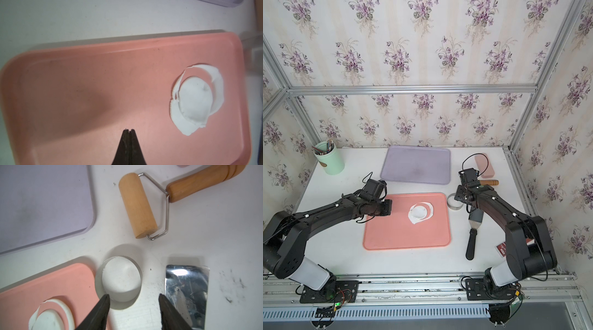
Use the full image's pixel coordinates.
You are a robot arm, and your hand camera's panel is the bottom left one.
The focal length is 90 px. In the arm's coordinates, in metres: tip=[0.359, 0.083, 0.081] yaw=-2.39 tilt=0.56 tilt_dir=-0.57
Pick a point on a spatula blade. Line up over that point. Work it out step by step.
Spatula blade: at (187, 286)
Spot straight below the gripper: (139, 280)
Offset right in the picture ≈ 0.079 m
Offset up in the picture ≈ -0.004 m
Picture right, in the arm's axes = (cos(yaw), sin(yaw)) = (cos(-2.39), sin(-2.39)) = (-0.731, -0.683)
Picture up, in the arm's axes = (-sin(yaw), cos(yaw)) = (0.683, -0.731)
Move = offset right × picture right + offset up × picture up = 0.079 × (-0.731, -0.683) + (-0.004) × (0.683, -0.731) = (-0.060, -0.051) m
Target = tip + move = (0.359, 0.083) + (-0.060, -0.051) = (0.299, 0.032) m
Distance to move = √((-0.060)² + (-0.051)²) = 0.079 m
Lined up to begin with (within 0.02 m)? 0.079 ≥ 0.02, so no
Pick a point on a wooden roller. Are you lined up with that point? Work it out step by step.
Wooden roller: at (138, 205)
Spot straight below the gripper: (139, 280)
Offset right in the picture ≈ 0.002 m
Offset up in the picture ≈ 0.115 m
Picture right, in the arm's axes = (cos(yaw), sin(yaw)) = (cos(-2.39), sin(-2.39)) = (-0.731, -0.683)
Picture up, in the arm's axes = (-sin(yaw), cos(yaw)) = (0.683, -0.731)
Move = offset right × picture right + offset up × picture up = 0.002 × (-0.731, -0.683) + 0.115 × (0.683, -0.731) = (0.077, -0.085) m
Target = tip + move = (0.359, 0.083) + (0.077, -0.085) = (0.436, -0.002) m
Distance to move = √(0.077² + (-0.085)²) = 0.115 m
Lined up (within 0.02 m)? 0.115 ≥ 0.02, so no
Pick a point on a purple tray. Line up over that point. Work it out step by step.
Purple tray: at (43, 200)
Spot straight below the gripper: (139, 280)
Offset right in the picture ≈ -0.229 m
Offset up in the picture ≈ 0.161 m
Picture right, in the arm's axes = (cos(yaw), sin(yaw)) = (cos(-2.39), sin(-2.39)) = (-0.731, -0.683)
Picture up, in the arm's axes = (-sin(yaw), cos(yaw)) = (0.683, -0.731)
Move = offset right × picture right + offset up × picture up = -0.229 × (-0.731, -0.683) + 0.161 × (0.683, -0.731) = (0.277, 0.039) m
Target = tip + move = (0.359, 0.083) + (0.277, 0.039) = (0.636, 0.122) m
Distance to move = √(0.277² + 0.039²) = 0.280 m
Lined up to begin with (within 0.02 m)? 0.280 ≥ 0.02, so no
